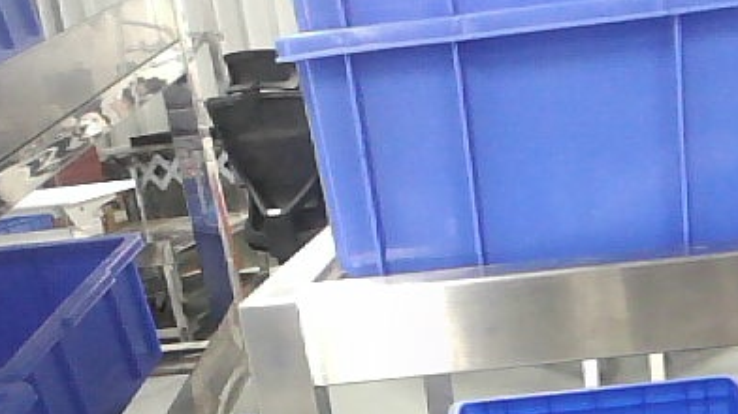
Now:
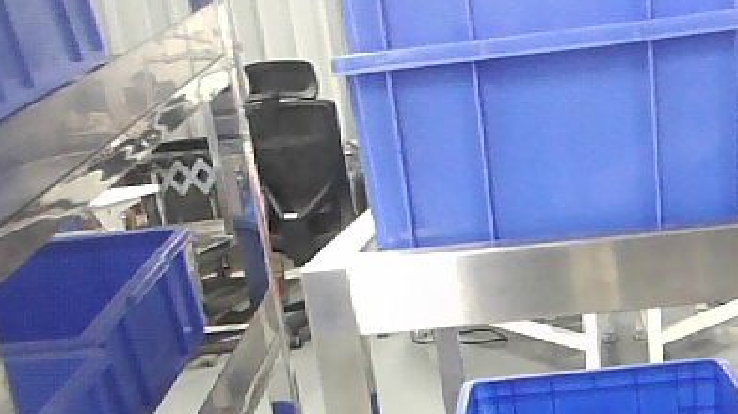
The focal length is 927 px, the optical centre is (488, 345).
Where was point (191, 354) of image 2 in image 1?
[145, 377]
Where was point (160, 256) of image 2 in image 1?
[105, 270]
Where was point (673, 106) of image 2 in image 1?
[704, 97]
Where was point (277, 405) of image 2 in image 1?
out of view
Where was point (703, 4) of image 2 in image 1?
out of view
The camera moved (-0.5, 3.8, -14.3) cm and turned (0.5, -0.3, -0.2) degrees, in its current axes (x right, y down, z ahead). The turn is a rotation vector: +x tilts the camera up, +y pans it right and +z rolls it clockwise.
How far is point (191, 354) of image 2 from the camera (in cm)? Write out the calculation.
Same point in image 1: (145, 377)
Lens distortion: small
Corrected for the turn = (145, 377) rotated by (-0.5, 0.3, 0.2) degrees = (150, 384)
Disparity in x = 150 - 191 = -41 px
Pixels from centre = 150 - 488 = -338 px
Depth = (focal length · move right - pixels from centre · move ahead) / disparity = (927 · (-0.5) - (-338) · (-14.3)) / (-41) = (-463.5 - 4833.4) / (-41) = -5296.9 / (-41) = 129.2 cm
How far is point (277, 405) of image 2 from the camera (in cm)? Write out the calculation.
Same point in image 1: out of view, so can't triangulate
Estimated depth ≈ 145.7 cm
